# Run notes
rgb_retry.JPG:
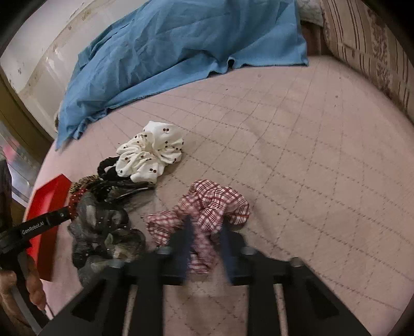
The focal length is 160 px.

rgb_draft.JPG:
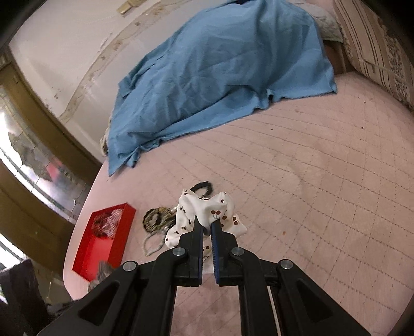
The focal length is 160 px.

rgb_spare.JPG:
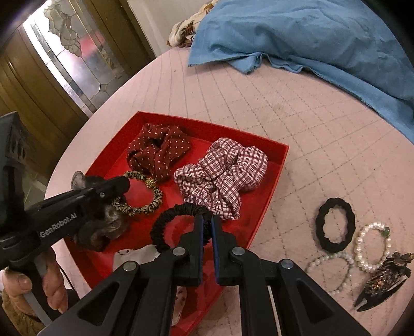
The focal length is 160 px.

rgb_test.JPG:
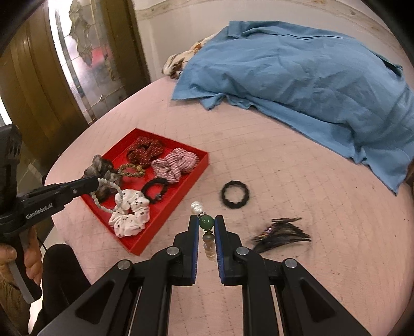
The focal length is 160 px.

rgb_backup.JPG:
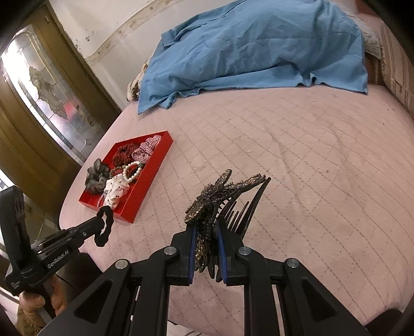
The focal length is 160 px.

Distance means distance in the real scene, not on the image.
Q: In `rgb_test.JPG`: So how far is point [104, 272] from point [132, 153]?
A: 270 millimeters
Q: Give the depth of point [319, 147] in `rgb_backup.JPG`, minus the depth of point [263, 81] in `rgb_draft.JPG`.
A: -158 millimeters
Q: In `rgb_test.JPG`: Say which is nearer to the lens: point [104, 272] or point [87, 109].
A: Point [104, 272]
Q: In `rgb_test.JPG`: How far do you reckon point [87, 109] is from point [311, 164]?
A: 1169 millimeters
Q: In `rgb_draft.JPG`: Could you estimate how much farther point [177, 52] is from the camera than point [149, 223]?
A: 98 millimeters
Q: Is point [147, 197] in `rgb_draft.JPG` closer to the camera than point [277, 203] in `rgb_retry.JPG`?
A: Nope
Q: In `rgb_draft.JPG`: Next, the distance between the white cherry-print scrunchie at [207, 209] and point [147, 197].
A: 338 millimeters
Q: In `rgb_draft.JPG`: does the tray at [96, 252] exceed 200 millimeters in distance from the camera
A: Yep
